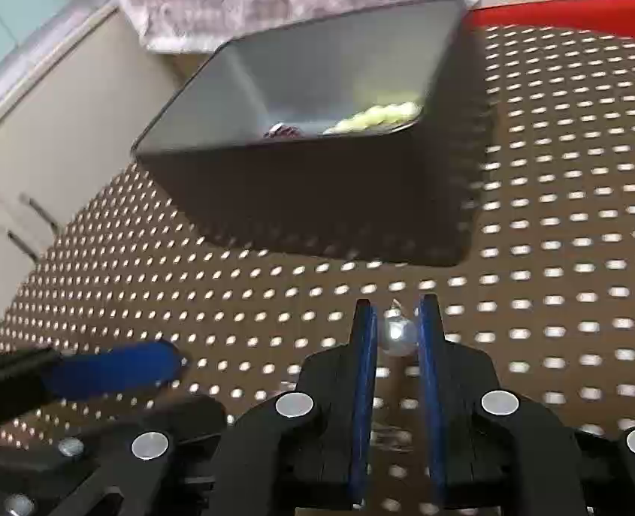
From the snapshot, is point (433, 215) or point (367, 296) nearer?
point (433, 215)

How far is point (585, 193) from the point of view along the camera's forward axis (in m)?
0.16

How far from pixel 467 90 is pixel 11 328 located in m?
0.35

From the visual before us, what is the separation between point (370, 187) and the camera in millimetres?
152

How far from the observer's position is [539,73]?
217mm

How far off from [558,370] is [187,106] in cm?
20.9

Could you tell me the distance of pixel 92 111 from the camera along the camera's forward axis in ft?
2.66

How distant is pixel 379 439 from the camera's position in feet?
0.48

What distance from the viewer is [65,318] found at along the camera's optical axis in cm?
27.2

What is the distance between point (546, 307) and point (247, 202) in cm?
12.4

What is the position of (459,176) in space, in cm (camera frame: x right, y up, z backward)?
(5.0, 2.9, -15.8)

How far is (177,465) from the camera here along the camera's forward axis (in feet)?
0.24

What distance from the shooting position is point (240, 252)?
0.23 m

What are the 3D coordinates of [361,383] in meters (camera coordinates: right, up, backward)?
(0.008, -0.025, -0.088)

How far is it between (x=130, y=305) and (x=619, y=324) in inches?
9.32

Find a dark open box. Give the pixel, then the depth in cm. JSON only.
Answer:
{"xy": [319, 172], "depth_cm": 15.6}

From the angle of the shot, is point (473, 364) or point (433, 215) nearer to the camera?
point (473, 364)
